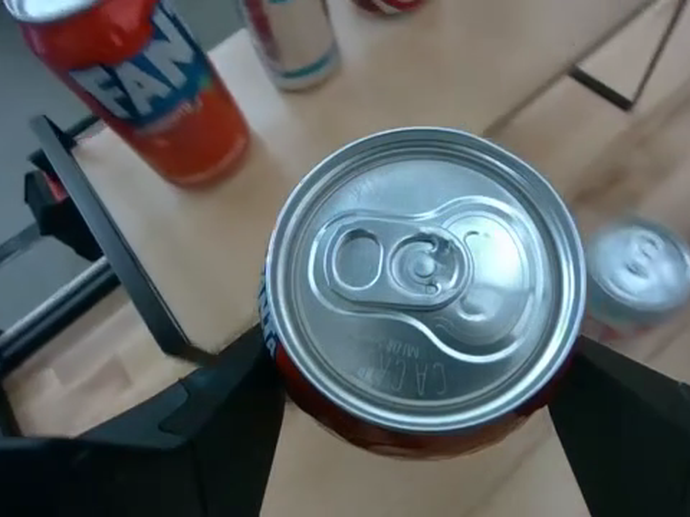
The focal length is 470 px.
The orange Fanta can at (427, 273) lies at roughly 8.5 centimeters from the camera.
Of the surface at (607, 379) and the surface at (5, 187), the one nearer the lens is the surface at (607, 379).
The estimated distance from the surface at (7, 410) to the orange Fanta can at (427, 273) is 48.5 centimeters.
The range from the camera to the surface at (7, 410) is 42.9 centimeters.
From the camera's viewpoint, the farther of the surface at (623, 410) and the surface at (125, 244) is the surface at (125, 244).
Going straight from the surface at (125, 244) to the surface at (344, 94) covers 16.1 centimeters.
